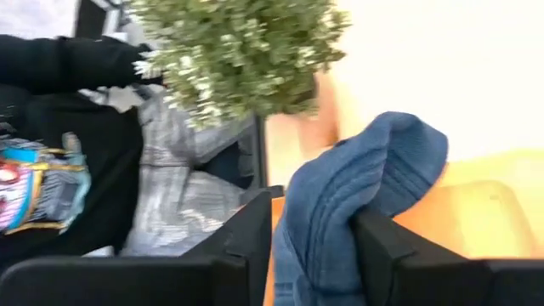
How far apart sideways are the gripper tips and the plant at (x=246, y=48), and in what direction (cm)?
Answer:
I'd say 2.9 centimetres left.
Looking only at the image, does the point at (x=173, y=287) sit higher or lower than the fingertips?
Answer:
In the image, the point at (x=173, y=287) appears lower than the fingertips.
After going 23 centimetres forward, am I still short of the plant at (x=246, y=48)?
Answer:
no
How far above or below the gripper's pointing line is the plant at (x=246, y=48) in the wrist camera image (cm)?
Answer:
About 5.8 centimetres up.
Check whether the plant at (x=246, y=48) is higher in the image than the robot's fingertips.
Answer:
Yes.
